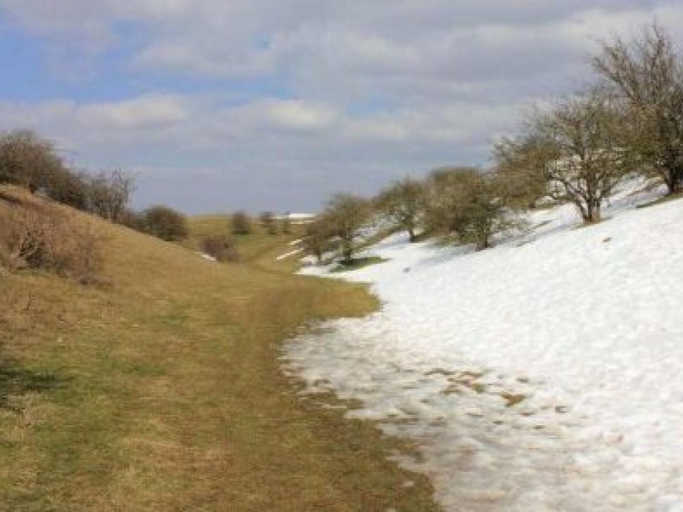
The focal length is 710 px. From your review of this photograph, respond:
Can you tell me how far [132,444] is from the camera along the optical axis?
10390mm

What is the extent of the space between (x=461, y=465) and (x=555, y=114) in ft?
96.0

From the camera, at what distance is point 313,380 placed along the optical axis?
1535cm

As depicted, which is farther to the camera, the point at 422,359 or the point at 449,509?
the point at 422,359

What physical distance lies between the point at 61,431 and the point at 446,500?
5.85m

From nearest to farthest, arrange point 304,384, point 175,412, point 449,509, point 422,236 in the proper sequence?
point 449,509, point 175,412, point 304,384, point 422,236

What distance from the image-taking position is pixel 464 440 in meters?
10.8

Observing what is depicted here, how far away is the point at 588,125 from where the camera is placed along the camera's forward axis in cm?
3486

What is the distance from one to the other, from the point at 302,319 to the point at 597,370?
13099mm

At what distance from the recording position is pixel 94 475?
907cm

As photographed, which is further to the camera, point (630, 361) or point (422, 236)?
point (422, 236)

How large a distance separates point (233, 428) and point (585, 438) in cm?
553

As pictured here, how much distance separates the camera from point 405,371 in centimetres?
1596

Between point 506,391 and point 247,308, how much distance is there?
16.2 m

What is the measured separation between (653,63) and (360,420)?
30.4 meters

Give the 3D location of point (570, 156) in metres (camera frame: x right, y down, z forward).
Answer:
(11.59, -5.06, 35.57)

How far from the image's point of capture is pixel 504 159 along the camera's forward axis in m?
40.5

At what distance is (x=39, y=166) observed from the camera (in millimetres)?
41586

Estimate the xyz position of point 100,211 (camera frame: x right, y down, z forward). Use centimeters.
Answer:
(-2348, -430, 6960)

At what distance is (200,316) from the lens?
24849mm

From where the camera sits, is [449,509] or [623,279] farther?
[623,279]

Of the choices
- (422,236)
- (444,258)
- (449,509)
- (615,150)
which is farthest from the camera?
(422,236)

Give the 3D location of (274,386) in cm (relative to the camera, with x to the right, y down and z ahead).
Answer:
(-139, 272, 1472)
